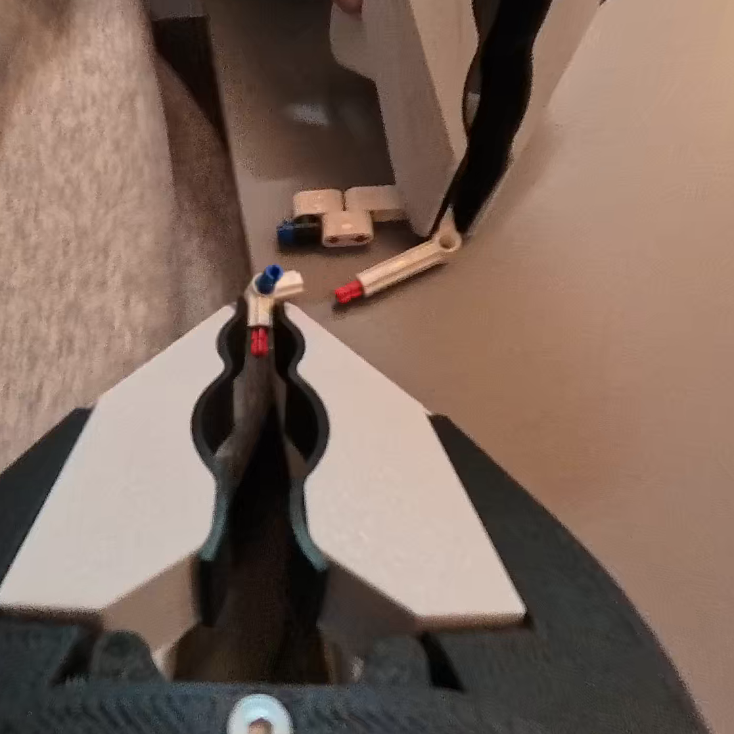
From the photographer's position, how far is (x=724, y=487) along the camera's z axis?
6.32 inches

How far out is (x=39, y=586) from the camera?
60 mm

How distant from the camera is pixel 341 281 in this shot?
0.544ft

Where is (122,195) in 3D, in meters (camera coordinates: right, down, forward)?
(-0.069, -0.048, 0.139)

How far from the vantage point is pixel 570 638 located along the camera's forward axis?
0.222ft

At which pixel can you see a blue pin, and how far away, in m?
[289, 235], 0.162 m

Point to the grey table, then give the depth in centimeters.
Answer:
[668,337], 17.1 centimeters

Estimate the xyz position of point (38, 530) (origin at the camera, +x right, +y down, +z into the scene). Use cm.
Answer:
(-4.5, 2.2, 6.6)

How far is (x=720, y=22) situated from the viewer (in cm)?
20.3

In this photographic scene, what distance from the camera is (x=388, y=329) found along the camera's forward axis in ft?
0.535

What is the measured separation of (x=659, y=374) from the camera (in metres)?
0.167

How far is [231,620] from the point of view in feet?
0.461

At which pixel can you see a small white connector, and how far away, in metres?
(281, 285), 0.151 metres
